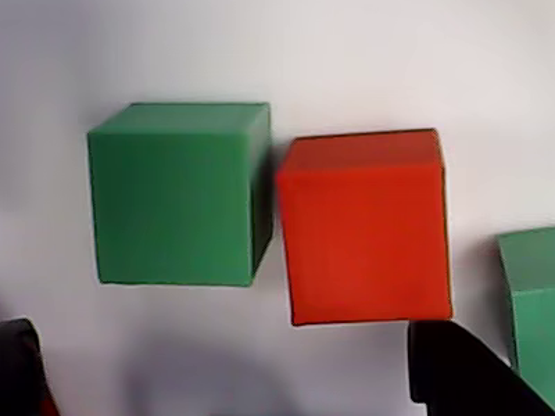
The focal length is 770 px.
### The spot at pixel [318, 237] is how far from the camera?
0.098 meters

### Can you measure the spot at pixel [206, 251] to the spot at pixel [504, 185]?
0.044 meters

### Depth reading at the spot at pixel [13, 136]?
0.117 meters

### Between the spot at pixel [43, 210] and the spot at pixel [414, 194], what's the distance?
0.061 meters

### I want to know how far the spot at pixel [171, 358] is from the camera.
0.123 meters

